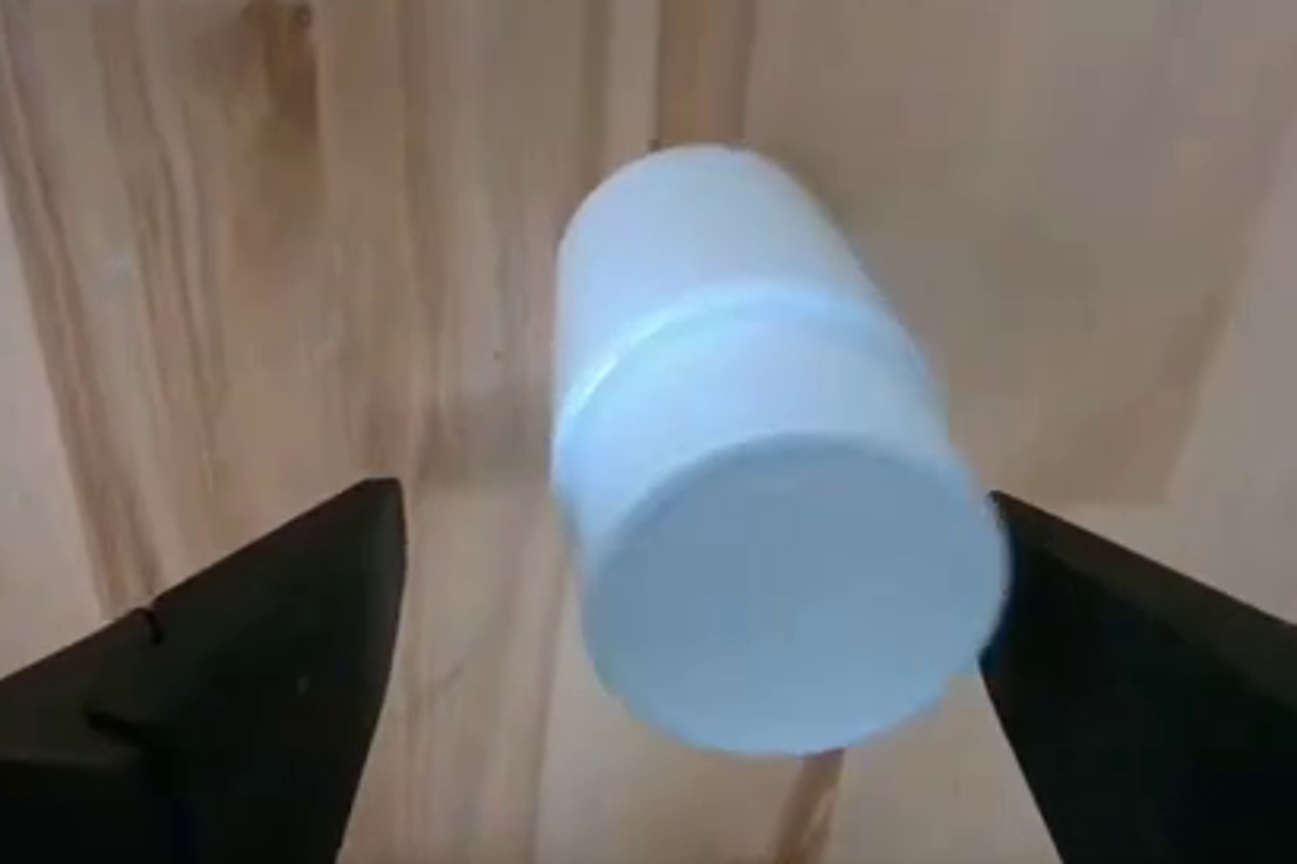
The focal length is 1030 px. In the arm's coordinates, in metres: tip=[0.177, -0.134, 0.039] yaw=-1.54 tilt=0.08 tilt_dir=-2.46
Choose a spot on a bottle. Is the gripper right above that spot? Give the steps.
Bottle: pixel (770, 530)
Where the gripper would land: (697, 541)
Offset right in the picture ≈ 0.003 m
Offset up in the picture ≈ 0.012 m
Picture right, in the arm's axes = (cos(yaw), sin(yaw)) = (cos(-1.54), sin(-1.54)) = (0.031, -1.000)
Picture up, in the arm's axes = (-sin(yaw), cos(yaw)) = (1.000, 0.031)
Move = offset right * picture right + offset up * picture up = 0.003 * (0.031, -1.000) + 0.012 * (1.000, 0.031) = (0.012, -0.003) m
Goal = tip + move = (0.177, -0.134) + (0.012, -0.003) = (0.189, -0.137) m
Length of the move = sqrt(0.012^2 + (-0.003)^2) = 0.012 m
Lined up (within 0.02 m)? 0.012 < 0.02, so yes
